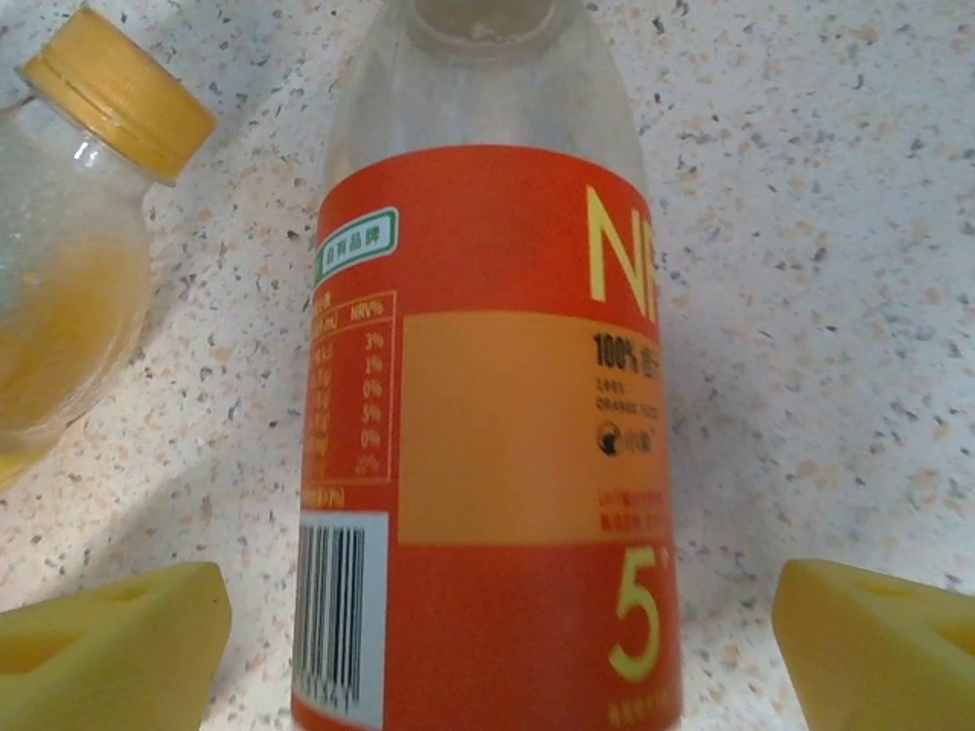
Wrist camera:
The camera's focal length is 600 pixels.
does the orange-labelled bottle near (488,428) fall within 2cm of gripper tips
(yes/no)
No
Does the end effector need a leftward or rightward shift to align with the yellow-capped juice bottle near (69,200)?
left
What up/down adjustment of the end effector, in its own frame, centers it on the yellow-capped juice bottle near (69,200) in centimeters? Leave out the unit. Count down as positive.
-5.1
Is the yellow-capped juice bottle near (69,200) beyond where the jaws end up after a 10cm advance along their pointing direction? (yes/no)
No
